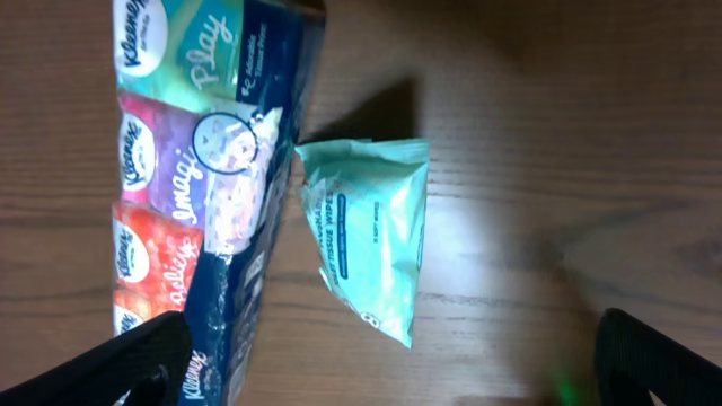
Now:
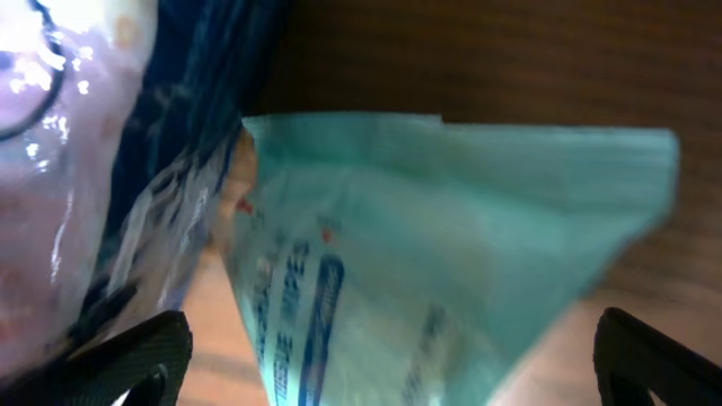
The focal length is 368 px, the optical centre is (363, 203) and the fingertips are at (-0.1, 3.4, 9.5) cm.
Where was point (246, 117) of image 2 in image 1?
[296, 146]
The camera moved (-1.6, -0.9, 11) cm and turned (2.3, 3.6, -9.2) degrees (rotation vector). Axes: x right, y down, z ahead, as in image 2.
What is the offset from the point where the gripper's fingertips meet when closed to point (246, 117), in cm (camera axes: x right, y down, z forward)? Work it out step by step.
Same point in image 1: (296, 146)
Lens distortion: small
With the camera's turn undone = (296, 146) rotated by (-2.3, -3.6, 9.2) degrees = (281, 148)
Parallax in x = 281 - 246 = 35 px
Pixels from centre = 281 - 363 = -82 px
Depth = (focal length * move right - pixels from centre * move ahead) / parallax = (368 * (-1.6) - (-82) * 11) / 35 = (-588.8 - (-902)) / 35 = 313.2 / 35 = 8.9 cm
Right of the camera = (x - centre x) * depth / focal length = (246 - 363) * 8.9 / 368 = -2.8 cm
Down from the camera = (y - centre y) * depth / focal length = (117 - 203) * 8.9 / 368 = -2.1 cm
From the fingertips = (right, down, depth) - fingertips = (-2.8, -2.1, 8.9) - (-0.1, 3.4, 9.5) = (-2.7, -5.5, -0.6) cm
Is that point where the fingertips would close? no
